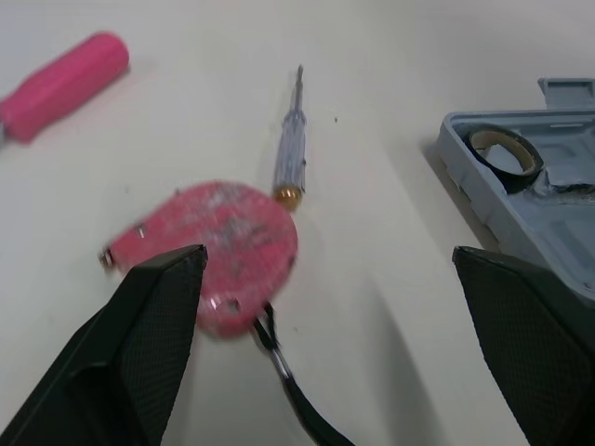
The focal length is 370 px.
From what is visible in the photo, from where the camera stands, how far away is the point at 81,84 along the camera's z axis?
18.5 cm

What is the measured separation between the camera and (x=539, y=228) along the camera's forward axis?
0.557ft

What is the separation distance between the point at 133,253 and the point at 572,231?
0.19 meters

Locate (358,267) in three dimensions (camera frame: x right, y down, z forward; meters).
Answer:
(0.022, 0.017, 0.146)

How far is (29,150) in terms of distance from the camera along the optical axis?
0.527ft

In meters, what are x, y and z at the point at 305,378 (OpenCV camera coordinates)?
(0.001, 0.049, 0.115)

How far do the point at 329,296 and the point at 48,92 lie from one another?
0.540ft

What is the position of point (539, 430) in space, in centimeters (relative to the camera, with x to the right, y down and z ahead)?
(4.4, 3.8, 6.8)

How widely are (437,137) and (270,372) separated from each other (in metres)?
0.16

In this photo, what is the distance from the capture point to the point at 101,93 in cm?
19.4

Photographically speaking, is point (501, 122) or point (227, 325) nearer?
point (227, 325)

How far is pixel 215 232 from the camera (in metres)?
0.13

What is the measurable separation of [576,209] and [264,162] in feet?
0.51

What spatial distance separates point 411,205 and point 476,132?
68 millimetres

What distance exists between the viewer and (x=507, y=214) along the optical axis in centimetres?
15.8

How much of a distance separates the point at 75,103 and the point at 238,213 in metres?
0.12

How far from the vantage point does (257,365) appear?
0.379 ft

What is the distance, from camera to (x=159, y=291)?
0.238 feet

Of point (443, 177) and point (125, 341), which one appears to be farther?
point (443, 177)

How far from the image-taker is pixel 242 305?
0.12 metres

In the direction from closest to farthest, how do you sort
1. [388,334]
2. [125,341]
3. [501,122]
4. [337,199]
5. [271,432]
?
1. [125,341]
2. [271,432]
3. [388,334]
4. [337,199]
5. [501,122]

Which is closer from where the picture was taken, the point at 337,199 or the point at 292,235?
the point at 292,235

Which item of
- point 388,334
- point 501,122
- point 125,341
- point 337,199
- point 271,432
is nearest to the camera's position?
point 125,341
